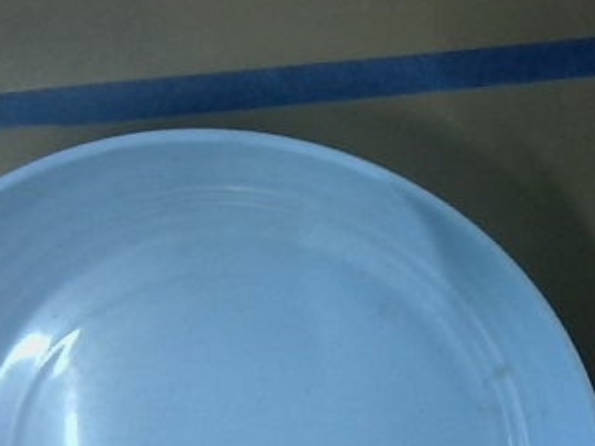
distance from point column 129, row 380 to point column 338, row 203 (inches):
3.0
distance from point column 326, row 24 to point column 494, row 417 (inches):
4.5
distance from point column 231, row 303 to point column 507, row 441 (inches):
3.3
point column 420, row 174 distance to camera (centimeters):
22.4
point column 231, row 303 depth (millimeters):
231
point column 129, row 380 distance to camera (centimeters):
23.7
